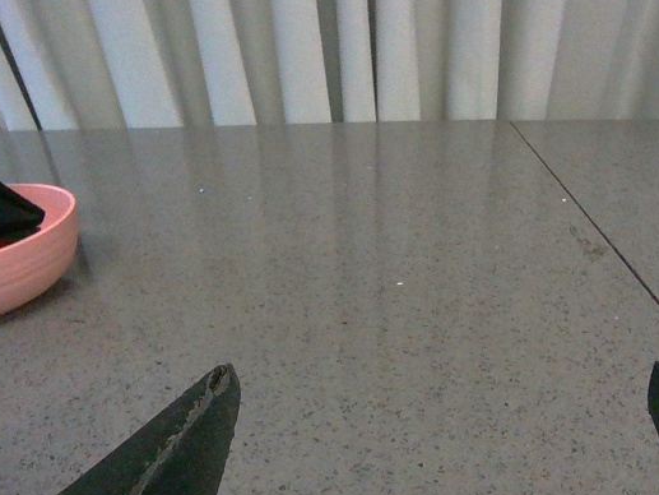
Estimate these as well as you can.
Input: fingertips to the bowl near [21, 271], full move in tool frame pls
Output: Left by 8.9 inches; down by 3.3 inches; forward by 7.0 inches
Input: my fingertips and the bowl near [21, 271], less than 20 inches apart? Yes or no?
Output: Yes
